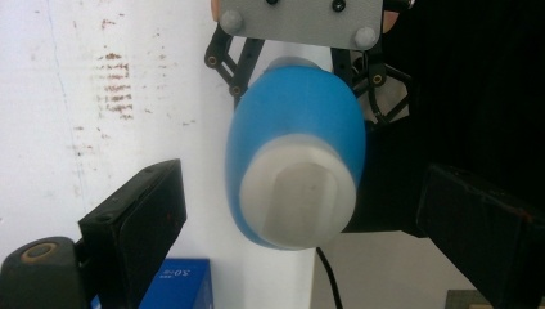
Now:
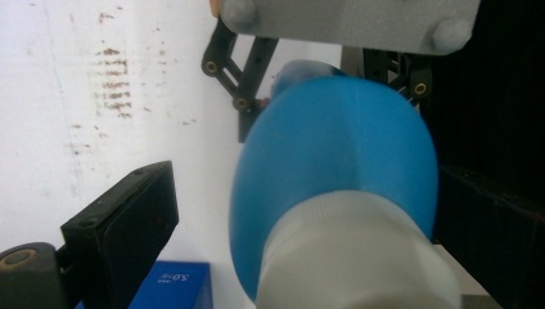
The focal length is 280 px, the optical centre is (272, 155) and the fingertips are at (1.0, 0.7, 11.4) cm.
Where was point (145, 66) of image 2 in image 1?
[146, 69]
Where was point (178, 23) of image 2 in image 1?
[177, 29]
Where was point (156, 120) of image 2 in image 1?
[156, 121]
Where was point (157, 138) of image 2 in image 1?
[158, 138]
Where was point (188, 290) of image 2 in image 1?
[189, 284]
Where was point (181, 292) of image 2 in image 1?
[183, 287]
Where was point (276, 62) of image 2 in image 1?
[265, 59]
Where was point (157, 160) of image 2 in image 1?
[163, 159]
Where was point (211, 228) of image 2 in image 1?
[211, 225]
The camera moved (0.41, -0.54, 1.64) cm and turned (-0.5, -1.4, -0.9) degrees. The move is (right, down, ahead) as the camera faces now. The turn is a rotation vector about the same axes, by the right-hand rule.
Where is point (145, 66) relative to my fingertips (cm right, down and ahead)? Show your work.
In image 1: (146, 69)
Lens distortion: small
Corrected for the turn = (146, 69) rotated by (0.5, 1.4, 0.9) degrees = (155, 65)
Parallax in x = 155 − 145 = 10 px
Pixels from centre = 155 − 272 = -117 px
Depth = (focal length × move right − pixels from centre × move ahead) ÷ parallax = (280 × 0.41 − (-117) × 1.64) ÷ 10 = (114.8 − (-191.88)) ÷ 10 = 306.68 ÷ 10 = 30.7 cm
Right of the camera = (x − centre x) × depth ÷ focal length = (145 − 272) × 30.7 ÷ 280 = -13.9 cm
Down from the camera = (y − centre y) × depth ÷ focal length = (66 − 155) × 30.7 ÷ 280 = -9.8 cm
From the fingertips = (right, down, depth) − fingertips = (-13.9, -9.8, 30.7) − (1.0, 0.7, 11.4) = (-14.9, -10.5, 19.3) cm
Between the fingers? no
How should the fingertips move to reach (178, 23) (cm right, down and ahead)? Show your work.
In image 1: (177, 29)
Lens distortion: small
Corrected for the turn = (177, 29) rotated by (0.5, 1.4, 0.9) degrees = (186, 26)
Parallax in x = 186 − 178 = 8 px, too small to triangulate
Depth ≈ 29.0 cm
Right of the camera ≈ -9.9 cm
Down from the camera ≈ -13.7 cm
From the fingertips = (right, down, depth) − fingertips = (-9.9, -13.7, 29.0) − (1.0, 0.7, 11.4) = (-10.9, -14.4, 17.6) cm
Between the fingers? no
